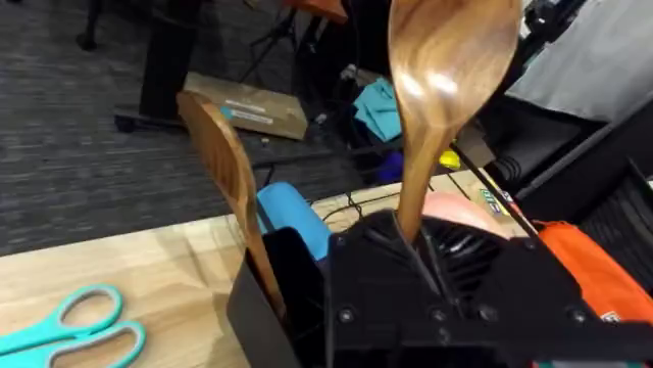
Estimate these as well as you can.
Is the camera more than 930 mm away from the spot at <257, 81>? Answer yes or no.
Yes
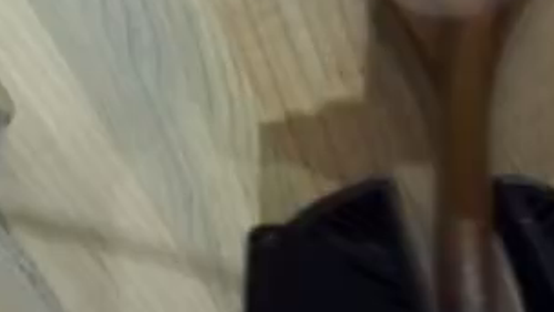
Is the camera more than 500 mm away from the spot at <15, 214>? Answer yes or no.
No
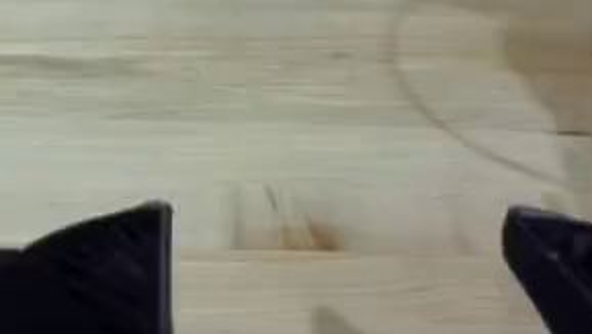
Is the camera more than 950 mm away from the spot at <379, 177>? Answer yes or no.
No
